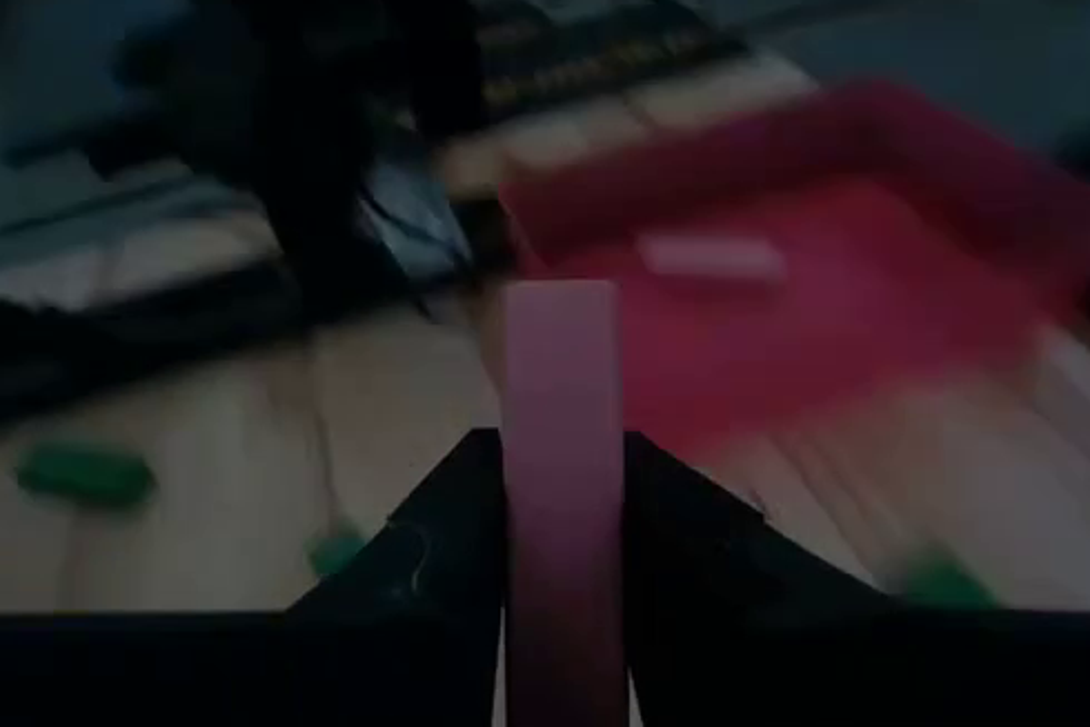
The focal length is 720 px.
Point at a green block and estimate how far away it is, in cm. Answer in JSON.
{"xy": [83, 474], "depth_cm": 36.9}
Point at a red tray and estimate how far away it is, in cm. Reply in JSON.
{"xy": [942, 241], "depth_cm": 40.5}
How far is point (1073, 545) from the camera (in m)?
0.28
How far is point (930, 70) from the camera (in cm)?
219.3
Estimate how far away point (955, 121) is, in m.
0.39
